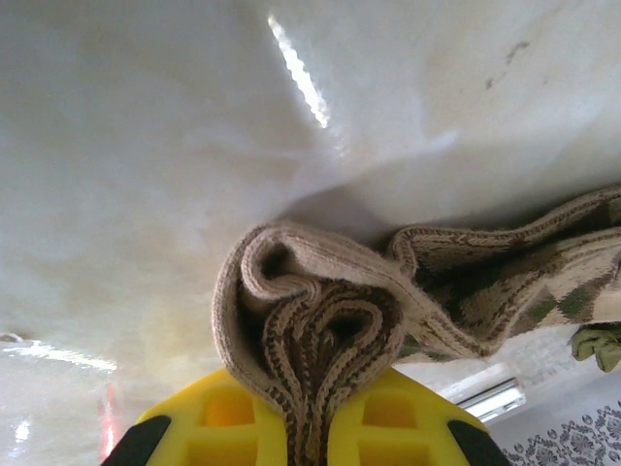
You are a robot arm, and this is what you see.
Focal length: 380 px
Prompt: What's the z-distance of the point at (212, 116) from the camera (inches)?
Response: 2.1

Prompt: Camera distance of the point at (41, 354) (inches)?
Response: 3.3

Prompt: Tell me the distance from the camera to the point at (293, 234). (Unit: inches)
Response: 2.9

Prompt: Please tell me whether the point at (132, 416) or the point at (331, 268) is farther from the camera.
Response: point at (132, 416)

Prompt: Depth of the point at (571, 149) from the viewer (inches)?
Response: 3.4

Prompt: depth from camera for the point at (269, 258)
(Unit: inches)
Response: 3.0

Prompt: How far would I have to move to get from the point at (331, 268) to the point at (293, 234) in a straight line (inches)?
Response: 0.4

